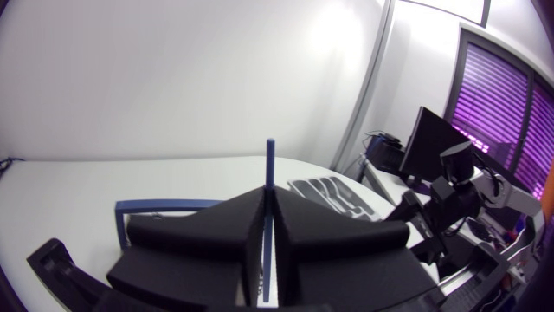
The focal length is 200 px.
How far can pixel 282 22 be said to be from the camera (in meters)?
0.71

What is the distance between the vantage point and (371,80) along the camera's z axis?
871 mm

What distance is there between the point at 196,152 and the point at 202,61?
1.174 ft

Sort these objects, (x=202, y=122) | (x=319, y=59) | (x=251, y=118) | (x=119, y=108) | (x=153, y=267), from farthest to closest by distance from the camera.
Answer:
(x=319, y=59)
(x=251, y=118)
(x=202, y=122)
(x=119, y=108)
(x=153, y=267)

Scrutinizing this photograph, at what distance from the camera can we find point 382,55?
0.81m

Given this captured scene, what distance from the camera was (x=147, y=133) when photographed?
1.954ft

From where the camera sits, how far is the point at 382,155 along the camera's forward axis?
123.9cm

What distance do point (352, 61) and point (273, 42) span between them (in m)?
0.64

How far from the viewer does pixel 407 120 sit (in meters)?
1.78

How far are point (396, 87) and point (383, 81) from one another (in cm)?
40.3

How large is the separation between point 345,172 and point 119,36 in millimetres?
1696

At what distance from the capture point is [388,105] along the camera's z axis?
1.84 m

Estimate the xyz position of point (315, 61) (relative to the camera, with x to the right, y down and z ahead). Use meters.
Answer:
(0.235, -0.404, 0.914)

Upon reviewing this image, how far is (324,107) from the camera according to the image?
1.11 meters

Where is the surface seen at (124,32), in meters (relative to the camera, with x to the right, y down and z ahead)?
(-0.428, -0.322, 0.395)

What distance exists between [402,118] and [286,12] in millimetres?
1831

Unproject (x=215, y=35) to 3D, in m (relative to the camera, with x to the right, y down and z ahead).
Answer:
(-0.184, -0.361, 0.587)

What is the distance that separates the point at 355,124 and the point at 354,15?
0.67 m

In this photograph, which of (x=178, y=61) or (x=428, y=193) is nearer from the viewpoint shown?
(x=178, y=61)

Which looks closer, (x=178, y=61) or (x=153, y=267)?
(x=153, y=267)

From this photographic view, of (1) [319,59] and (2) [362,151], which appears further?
(2) [362,151]

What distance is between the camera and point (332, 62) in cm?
99.1

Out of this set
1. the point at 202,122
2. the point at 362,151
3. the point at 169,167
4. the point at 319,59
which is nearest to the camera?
the point at 169,167
